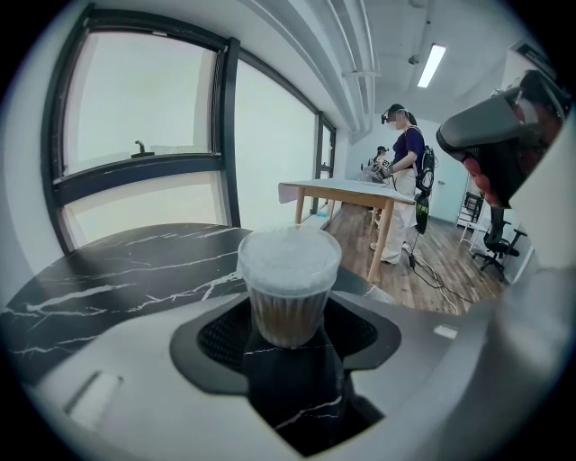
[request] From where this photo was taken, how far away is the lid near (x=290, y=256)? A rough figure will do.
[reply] 3 in.
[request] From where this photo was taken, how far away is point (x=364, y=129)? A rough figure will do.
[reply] 107 in.
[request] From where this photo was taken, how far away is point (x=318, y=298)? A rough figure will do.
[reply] 3 in.
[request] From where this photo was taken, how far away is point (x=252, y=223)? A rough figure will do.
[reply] 46 in.
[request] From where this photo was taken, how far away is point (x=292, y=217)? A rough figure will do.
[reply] 73 in.
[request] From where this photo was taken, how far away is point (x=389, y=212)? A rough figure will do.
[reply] 26 in.
